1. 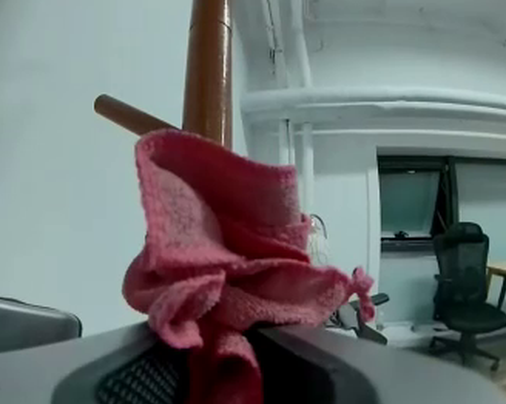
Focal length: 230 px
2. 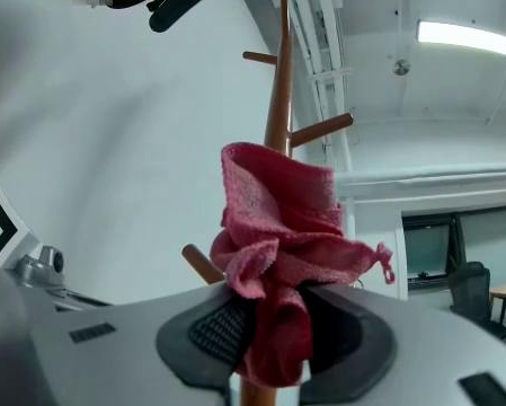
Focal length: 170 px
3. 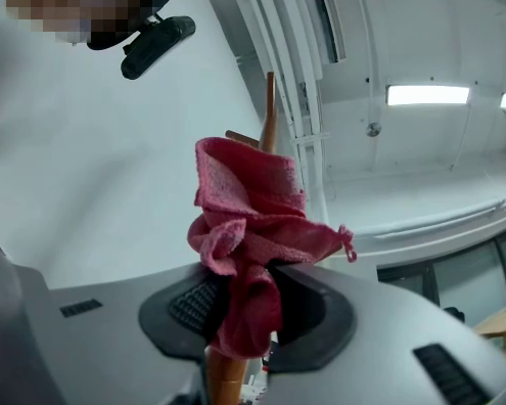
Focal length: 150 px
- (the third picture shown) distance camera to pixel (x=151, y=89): 0.33m.
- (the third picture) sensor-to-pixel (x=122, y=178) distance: 0.28m.
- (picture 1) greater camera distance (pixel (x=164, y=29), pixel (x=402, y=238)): Pixel (x=402, y=238).
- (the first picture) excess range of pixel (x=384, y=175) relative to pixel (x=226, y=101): 2.06m.
